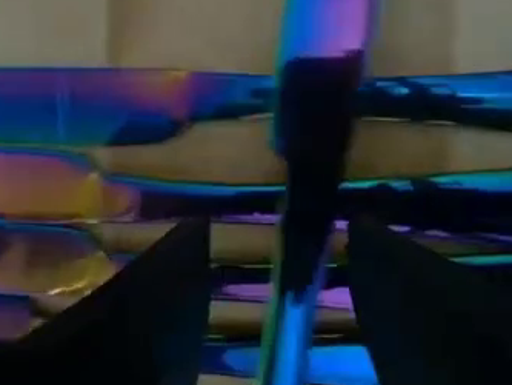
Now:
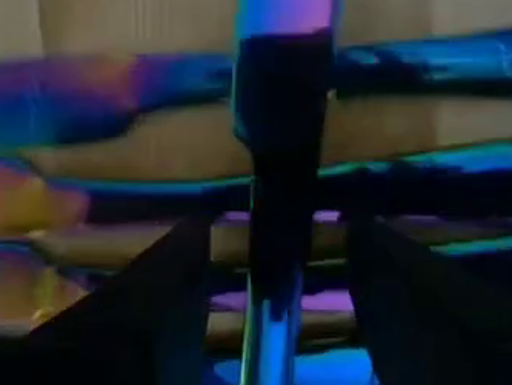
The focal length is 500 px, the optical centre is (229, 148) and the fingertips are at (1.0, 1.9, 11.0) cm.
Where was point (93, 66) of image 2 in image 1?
[147, 78]
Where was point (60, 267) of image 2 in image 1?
[107, 251]
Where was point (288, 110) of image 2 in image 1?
[319, 130]
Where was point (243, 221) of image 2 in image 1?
[273, 223]
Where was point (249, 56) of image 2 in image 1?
[289, 74]
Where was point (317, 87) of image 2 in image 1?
[347, 106]
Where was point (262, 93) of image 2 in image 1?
[297, 108]
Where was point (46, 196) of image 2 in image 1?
[100, 189]
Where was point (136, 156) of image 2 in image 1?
[183, 160]
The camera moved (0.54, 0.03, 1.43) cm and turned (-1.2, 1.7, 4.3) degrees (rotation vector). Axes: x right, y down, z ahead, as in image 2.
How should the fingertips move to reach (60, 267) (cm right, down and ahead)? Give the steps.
Same point in image 1: (107, 251)
Lens distortion: small
Corrected for the turn = (107, 251) rotated by (1.2, -1.7, -4.3) degrees = (99, 250)
Shift in x = 99 − 60 = 39 px
Pixels from centre = 99 − 229 = -130 px
Depth = (focal length × move right − pixels from centre × move ahead) ÷ shift = (500 × 0.54 − (-130) × 1.43) ÷ 39 = (270 − (-185.9)) ÷ 39 = 455.9 ÷ 39 = 11.7 cm
Right of the camera = (x − centre x) × depth ÷ focal length = (60 − 229) × 11.7 ÷ 500 = -4.0 cm
Down from the camera = (y − centre y) × depth ÷ focal length = (267 − 148) × 11.7 ÷ 500 = 2.8 cm
From the fingertips = (right, down, depth) − fingertips = (-4.0, 2.8, 11.7) − (1.0, 1.9, 11.0) = (-5.0, 0.9, 0.7) cm
If I closed now, would that point be between the fingertips? no
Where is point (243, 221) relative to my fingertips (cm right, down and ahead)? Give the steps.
Same point in image 1: (273, 223)
Lens distortion: small
Corrected for the turn = (273, 223) rotated by (1.2, -1.7, -4.3) degrees = (263, 209)
Shift in x = 263 − 243 = 20 px
Pixels from centre = 263 − 229 = 34 px
Depth = (focal length × move right − pixels from centre × move ahead) ÷ shift = (500 × 0.54 − 34 × 1.43) ÷ 20 = (270 − 48.62) ÷ 20 = 221.38 ÷ 20 = 11.1 cm
Right of the camera = (x − centre x) × depth ÷ focal length = (243 − 229) × 11.1 ÷ 500 = 0.3 cm
Down from the camera = (y − centre y) × depth ÷ focal length = (221 − 148) × 11.1 ÷ 500 = 1.6 cm
From the fingertips = (right, down, depth) − fingertips = (0.3, 1.6, 11.1) − (1.0, 1.9, 11.0) = (-0.7, -0.3, 0.1) cm
If I closed now, would that point be between the fingertips? yes
